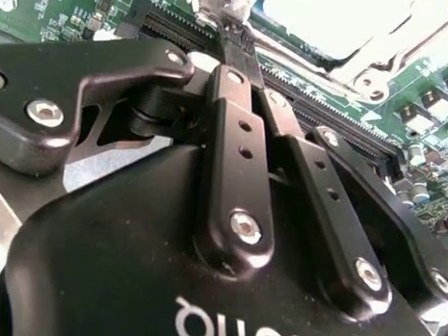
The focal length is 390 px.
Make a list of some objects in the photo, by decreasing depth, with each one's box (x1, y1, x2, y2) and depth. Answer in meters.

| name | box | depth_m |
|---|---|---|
| silver capacitor | [397, 192, 414, 207] | 0.203 |
| silver capacitor | [410, 182, 430, 205] | 0.195 |
| silver capacitor | [408, 144, 426, 167] | 0.174 |

